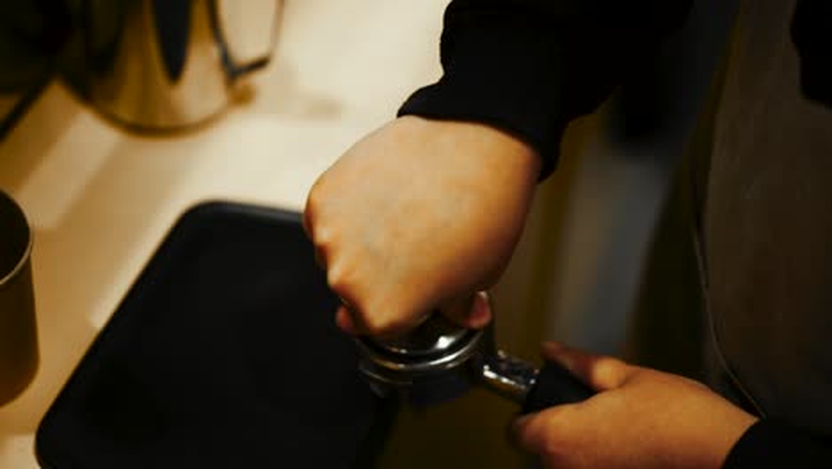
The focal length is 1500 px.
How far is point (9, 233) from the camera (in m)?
0.84
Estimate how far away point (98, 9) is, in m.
1.00
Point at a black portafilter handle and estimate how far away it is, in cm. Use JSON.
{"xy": [555, 389], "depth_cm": 81.5}
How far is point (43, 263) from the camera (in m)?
0.96
